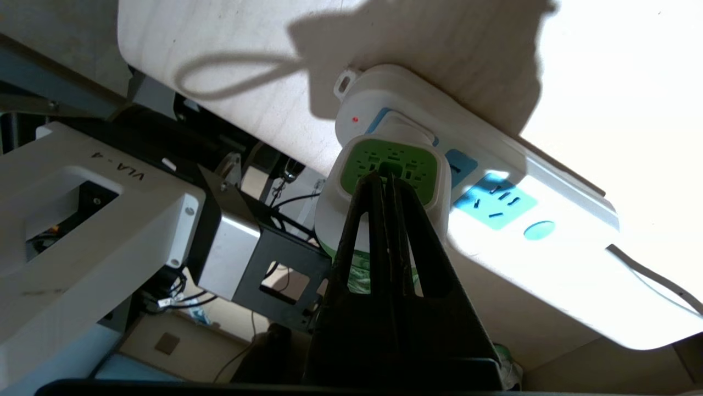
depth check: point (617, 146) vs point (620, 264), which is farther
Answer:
Point (620, 264).
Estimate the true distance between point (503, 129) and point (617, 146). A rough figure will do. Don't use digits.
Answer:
Eight centimetres.
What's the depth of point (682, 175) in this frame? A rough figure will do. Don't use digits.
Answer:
Twenty-five centimetres.
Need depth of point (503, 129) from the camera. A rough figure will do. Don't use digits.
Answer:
Twenty-six centimetres.
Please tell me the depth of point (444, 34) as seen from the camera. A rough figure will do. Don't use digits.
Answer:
Twenty-three centimetres.
